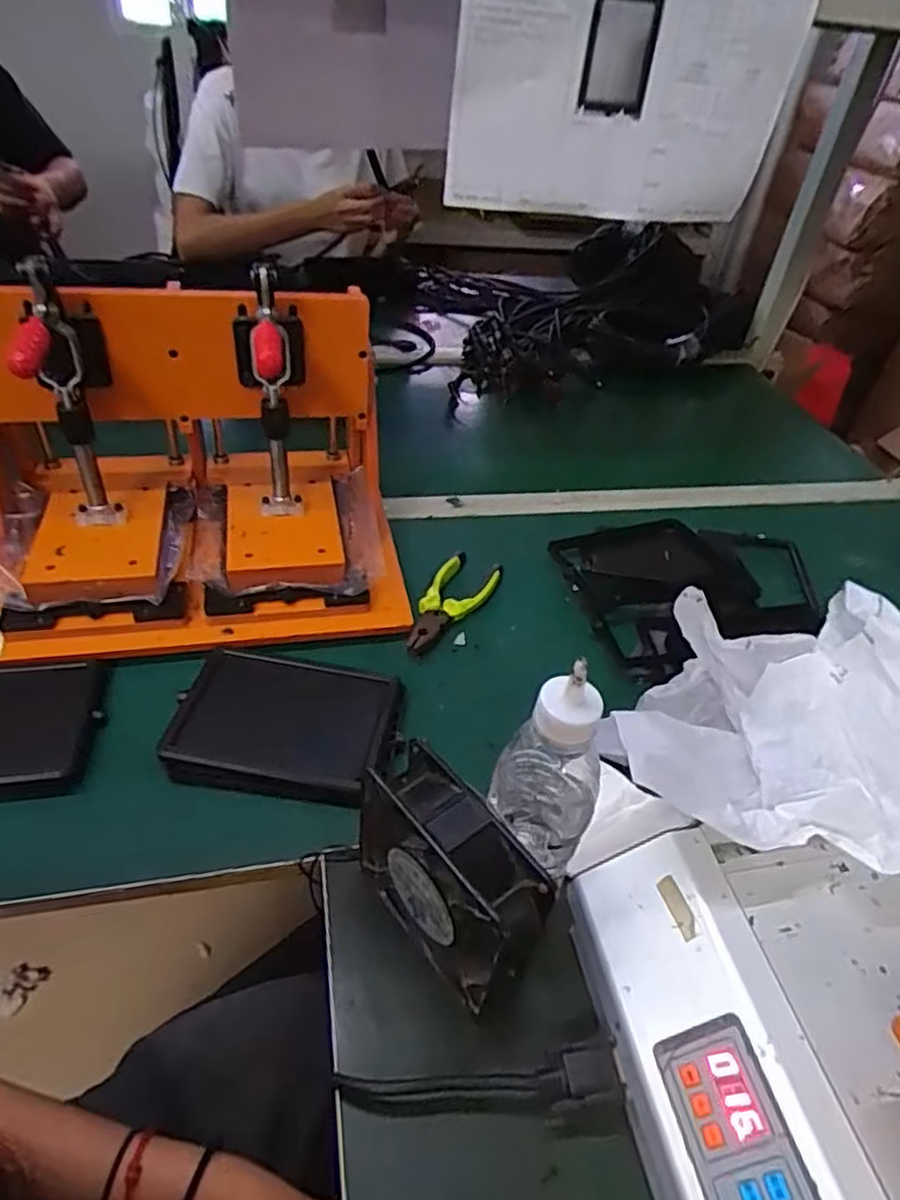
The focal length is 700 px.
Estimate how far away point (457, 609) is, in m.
0.674
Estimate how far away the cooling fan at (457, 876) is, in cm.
41.1
